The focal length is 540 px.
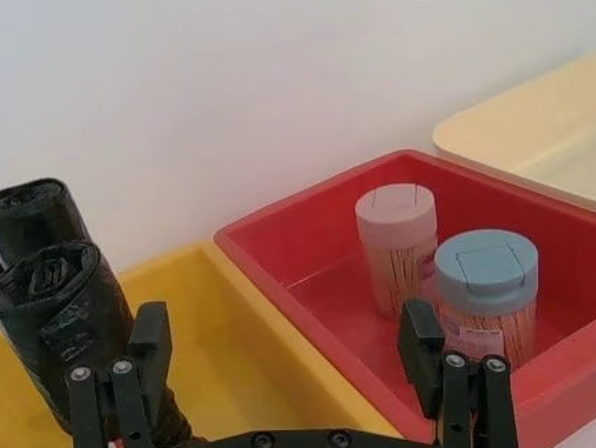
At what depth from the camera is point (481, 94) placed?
0.57 m

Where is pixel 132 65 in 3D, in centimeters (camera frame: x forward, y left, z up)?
(37.6, 11.4, 10.8)

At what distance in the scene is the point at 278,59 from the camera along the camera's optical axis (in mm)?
438

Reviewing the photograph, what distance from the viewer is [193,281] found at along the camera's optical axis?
0.39m

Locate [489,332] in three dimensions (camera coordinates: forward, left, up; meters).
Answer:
(0.294, -0.104, -0.059)

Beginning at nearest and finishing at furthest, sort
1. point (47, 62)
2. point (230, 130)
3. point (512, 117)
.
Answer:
point (47, 62) → point (230, 130) → point (512, 117)

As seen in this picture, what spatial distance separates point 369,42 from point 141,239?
256 mm

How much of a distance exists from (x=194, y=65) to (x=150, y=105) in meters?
0.04

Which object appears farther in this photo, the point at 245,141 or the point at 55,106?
the point at 245,141

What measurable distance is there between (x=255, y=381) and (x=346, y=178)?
179 millimetres

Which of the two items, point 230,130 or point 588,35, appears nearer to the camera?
point 230,130

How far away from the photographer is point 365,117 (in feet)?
1.65

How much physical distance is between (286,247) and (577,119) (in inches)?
14.40

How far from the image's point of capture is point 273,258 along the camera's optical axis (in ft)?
1.39

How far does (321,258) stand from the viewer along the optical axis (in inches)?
17.52

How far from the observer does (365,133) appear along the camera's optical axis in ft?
1.66

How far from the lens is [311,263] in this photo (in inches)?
17.37
